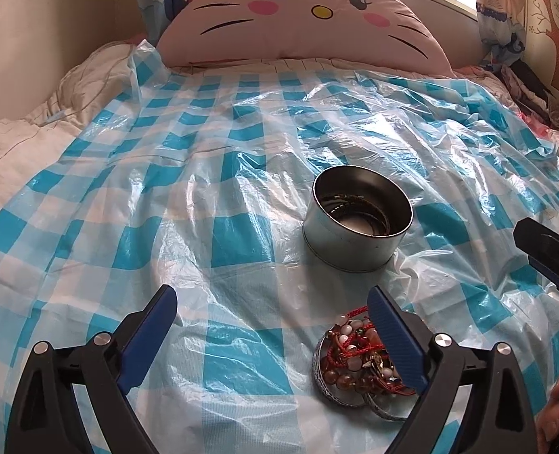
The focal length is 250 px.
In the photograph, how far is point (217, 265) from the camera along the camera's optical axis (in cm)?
20.4

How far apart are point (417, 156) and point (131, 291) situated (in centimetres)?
38.7

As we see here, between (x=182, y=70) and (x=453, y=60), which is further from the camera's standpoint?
(x=453, y=60)

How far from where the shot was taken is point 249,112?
43.6 cm

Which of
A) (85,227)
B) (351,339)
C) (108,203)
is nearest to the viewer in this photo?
(351,339)

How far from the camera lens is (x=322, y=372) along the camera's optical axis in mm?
144

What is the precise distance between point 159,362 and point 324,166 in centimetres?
28.0

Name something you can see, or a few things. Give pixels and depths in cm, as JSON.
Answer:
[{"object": "crinkled blue-and-white checked plastic sheet", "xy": [231, 150], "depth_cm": 31.2}, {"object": "pink cat-face pillow", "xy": [305, 21], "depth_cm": 60.3}, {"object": "round metal tin", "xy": [353, 239], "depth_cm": 18.7}]

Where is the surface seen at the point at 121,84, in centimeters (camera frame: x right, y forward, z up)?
(-39.1, 45.2, 35.4)

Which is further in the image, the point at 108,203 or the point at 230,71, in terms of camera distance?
the point at 230,71

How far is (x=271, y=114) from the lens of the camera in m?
0.429

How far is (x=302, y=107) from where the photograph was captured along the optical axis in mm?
462

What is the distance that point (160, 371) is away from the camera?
12.4cm

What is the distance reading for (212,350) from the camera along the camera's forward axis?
0.143 meters

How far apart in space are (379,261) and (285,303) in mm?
92

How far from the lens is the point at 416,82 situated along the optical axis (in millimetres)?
564

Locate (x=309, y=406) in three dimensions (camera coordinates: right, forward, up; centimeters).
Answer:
(2.0, 12.4, -11.2)

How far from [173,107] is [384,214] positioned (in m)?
0.490
